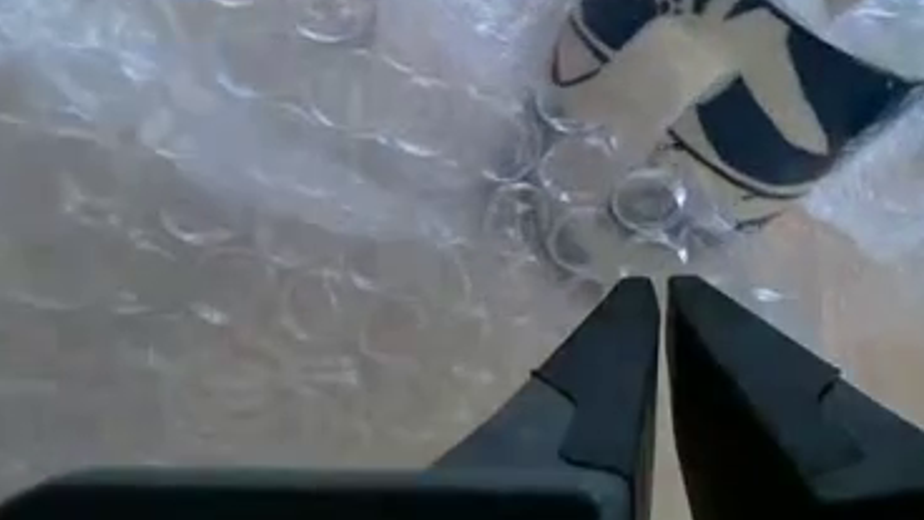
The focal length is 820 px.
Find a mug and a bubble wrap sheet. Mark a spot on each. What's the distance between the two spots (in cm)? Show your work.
Mug: pixel (724, 96), depth ≈ 18.1 cm
Bubble wrap sheet: pixel (161, 139), depth ≈ 19.9 cm
Offset in the image plane ≈ 13.5 cm
Depth offset = 19.9 - 18.1 = 1.8 cm
Total distance = √(offset in the image plane² + depth offset²) = √(13.5² + 1.8²) = 13.6 cm
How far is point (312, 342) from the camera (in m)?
0.186
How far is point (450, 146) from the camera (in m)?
0.246
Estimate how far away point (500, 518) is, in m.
0.035
